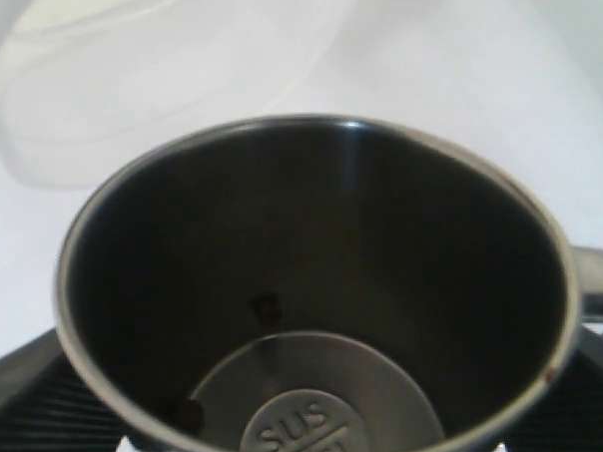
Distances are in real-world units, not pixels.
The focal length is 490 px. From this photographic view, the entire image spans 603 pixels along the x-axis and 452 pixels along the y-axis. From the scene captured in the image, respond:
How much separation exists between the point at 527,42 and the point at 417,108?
7.5cm

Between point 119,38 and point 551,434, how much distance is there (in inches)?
13.31

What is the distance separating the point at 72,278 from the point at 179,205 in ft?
0.101

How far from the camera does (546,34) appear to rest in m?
0.294

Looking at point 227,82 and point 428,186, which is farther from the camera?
point 227,82

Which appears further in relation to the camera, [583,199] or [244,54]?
[244,54]

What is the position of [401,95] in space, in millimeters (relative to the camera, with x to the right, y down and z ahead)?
(62, -81, 301)

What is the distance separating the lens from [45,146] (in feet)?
1.071

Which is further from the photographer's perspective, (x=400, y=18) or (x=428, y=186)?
(x=400, y=18)

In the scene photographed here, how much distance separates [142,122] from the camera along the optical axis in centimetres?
32.1

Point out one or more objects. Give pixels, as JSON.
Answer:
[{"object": "held mug", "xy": [314, 232]}]

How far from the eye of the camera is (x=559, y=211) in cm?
28.1

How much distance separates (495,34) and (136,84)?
231 mm

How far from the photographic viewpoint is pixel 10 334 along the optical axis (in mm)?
314

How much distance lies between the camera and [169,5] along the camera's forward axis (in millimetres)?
330

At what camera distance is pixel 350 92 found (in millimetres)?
306

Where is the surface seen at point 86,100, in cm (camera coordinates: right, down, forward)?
(-14.4, -8.5, 32.7)

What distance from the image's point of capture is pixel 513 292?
0.098m
